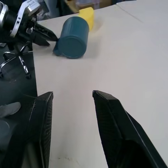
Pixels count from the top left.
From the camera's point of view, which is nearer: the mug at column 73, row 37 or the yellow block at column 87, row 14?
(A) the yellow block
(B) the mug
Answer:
B
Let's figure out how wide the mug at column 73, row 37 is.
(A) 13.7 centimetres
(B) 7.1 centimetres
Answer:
B
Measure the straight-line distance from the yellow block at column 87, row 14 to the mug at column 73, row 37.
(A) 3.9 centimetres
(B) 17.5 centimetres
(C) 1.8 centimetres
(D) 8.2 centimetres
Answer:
B
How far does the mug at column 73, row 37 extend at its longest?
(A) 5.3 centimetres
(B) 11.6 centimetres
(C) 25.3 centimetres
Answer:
B
